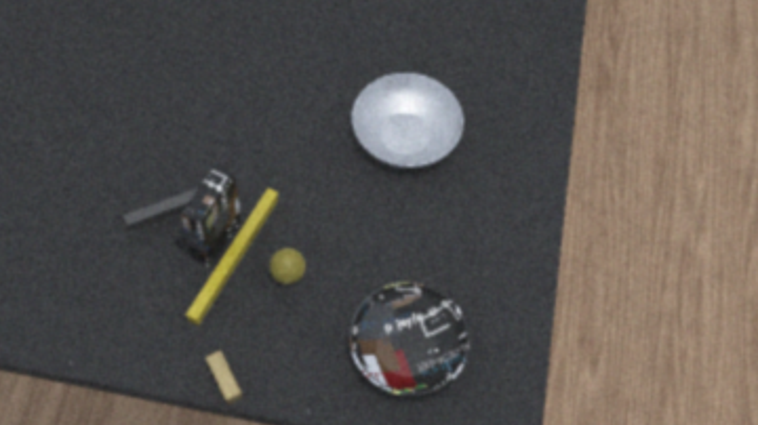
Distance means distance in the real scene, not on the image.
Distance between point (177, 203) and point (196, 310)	13.8 cm
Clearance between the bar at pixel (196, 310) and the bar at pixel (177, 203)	5.5 cm
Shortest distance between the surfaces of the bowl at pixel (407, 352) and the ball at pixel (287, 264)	7.7 cm
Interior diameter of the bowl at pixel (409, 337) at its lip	12.4 cm
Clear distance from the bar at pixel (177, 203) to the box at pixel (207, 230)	2.0 cm
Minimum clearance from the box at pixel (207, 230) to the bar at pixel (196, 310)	1.3 cm
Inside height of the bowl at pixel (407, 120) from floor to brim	3.3 cm
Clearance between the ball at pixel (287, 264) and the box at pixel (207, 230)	6.3 cm
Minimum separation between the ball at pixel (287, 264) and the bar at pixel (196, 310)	3.7 cm
